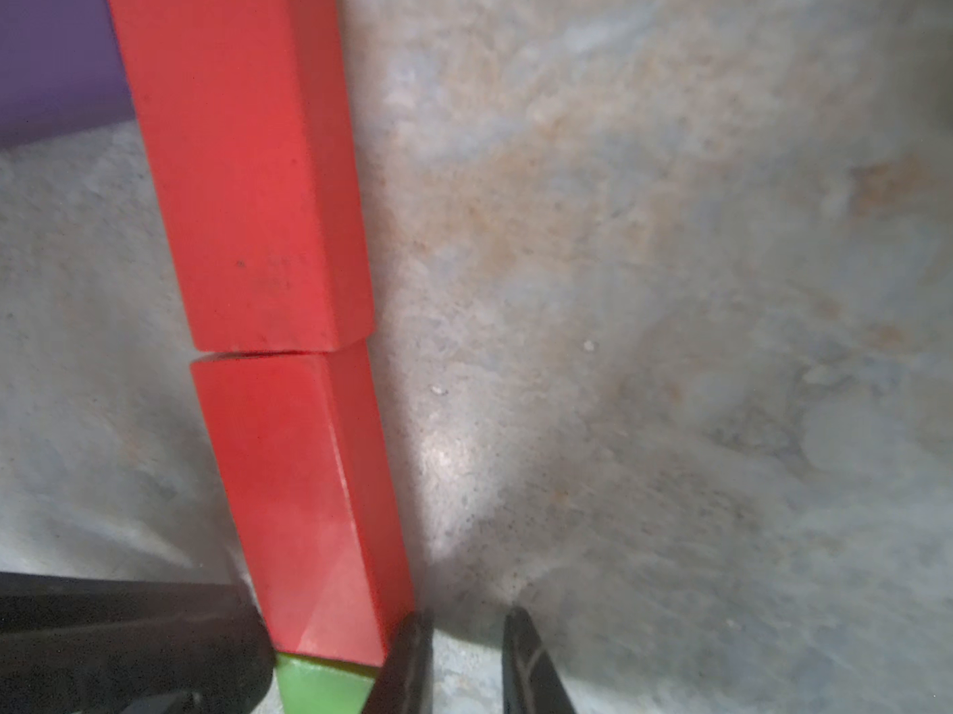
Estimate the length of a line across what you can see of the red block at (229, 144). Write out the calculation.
True size ≈ 3.2 cm
Endpoints: (148, 154), (351, 129)
Size in pixels = √((351 − 148)² + (154 − 129)²) = 205 px
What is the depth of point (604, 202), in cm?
6.9
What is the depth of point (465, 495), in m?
0.092
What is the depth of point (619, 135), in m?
0.066
